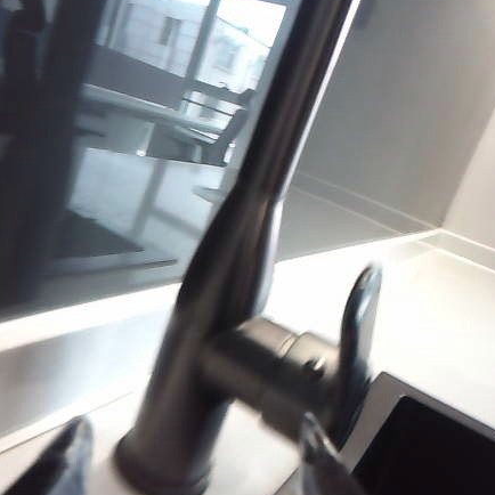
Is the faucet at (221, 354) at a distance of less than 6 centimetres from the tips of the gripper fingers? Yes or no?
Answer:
no
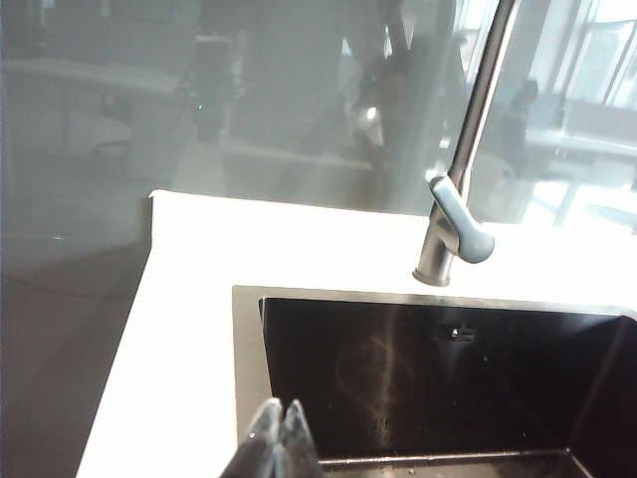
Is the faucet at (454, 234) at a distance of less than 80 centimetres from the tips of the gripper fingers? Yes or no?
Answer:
yes
